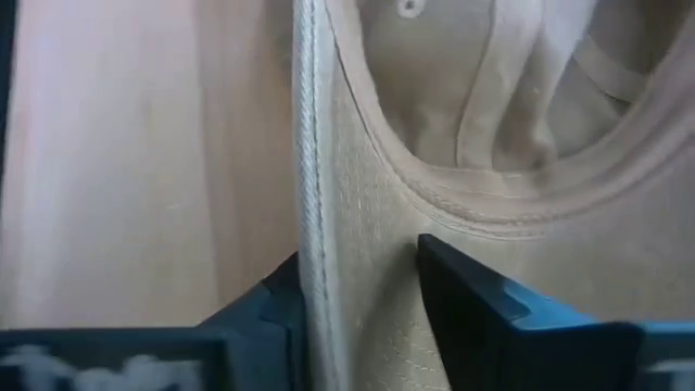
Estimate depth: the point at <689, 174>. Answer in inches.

5.1 inches.

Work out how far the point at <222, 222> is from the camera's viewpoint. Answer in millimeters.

114 millimeters.

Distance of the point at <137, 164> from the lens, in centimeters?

11.9 centimeters.

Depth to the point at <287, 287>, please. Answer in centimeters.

7.0 centimeters.

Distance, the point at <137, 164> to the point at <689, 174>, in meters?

0.198 meters.

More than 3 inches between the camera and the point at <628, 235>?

Yes.

